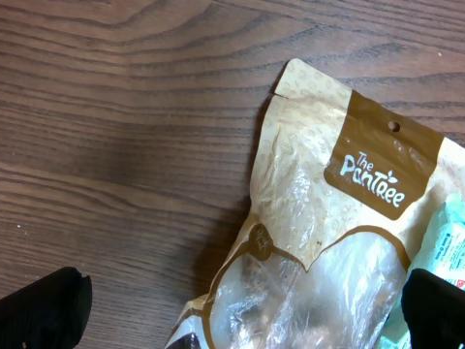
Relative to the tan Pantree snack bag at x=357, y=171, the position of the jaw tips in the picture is lower.
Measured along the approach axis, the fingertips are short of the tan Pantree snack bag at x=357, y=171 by 3.7 inches.
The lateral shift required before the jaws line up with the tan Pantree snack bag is 2.8 inches to the right.
